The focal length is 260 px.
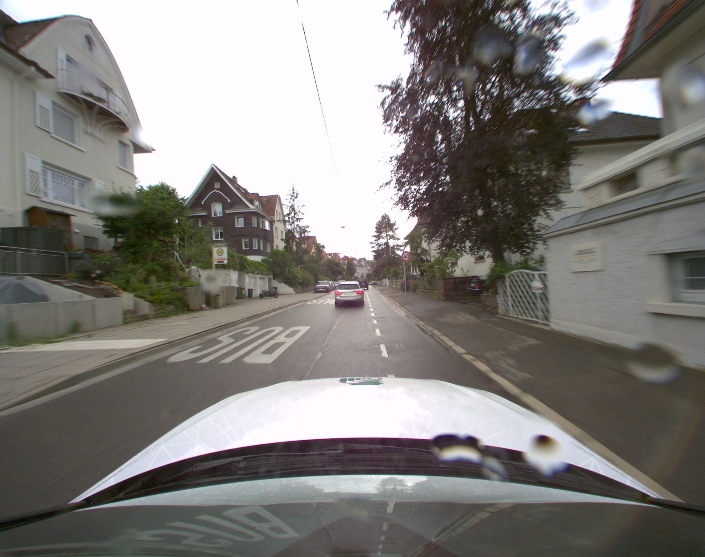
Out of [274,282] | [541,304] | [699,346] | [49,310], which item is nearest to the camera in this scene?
[699,346]

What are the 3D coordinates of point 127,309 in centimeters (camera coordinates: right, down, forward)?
(-850, 118, 977)

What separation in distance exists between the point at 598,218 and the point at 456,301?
811 cm

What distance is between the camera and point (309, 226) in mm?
42582

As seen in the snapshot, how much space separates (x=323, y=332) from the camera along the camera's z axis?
766cm

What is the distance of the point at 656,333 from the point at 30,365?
32.9 ft

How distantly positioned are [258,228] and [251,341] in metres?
32.5

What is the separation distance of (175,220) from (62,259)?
15.0 feet

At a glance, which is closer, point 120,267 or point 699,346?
point 699,346

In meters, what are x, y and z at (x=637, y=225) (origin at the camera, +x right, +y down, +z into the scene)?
(4.25, -0.78, 4.01)

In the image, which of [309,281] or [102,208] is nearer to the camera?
[102,208]

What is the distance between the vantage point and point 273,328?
8276 mm

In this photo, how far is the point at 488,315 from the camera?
322 inches

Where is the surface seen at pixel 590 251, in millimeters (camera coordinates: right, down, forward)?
(4255, -452, 4817)

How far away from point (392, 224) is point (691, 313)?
61.1 metres

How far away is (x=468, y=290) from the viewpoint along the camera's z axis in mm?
14042

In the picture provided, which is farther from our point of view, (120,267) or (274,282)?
(274,282)

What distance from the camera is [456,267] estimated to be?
20374 millimetres

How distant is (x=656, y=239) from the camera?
3.76 meters

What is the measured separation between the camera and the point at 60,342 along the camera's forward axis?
631 cm

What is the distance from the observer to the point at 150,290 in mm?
11629

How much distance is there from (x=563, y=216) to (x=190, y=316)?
1270 centimetres

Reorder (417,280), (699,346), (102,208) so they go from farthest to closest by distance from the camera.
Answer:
(417,280)
(102,208)
(699,346)
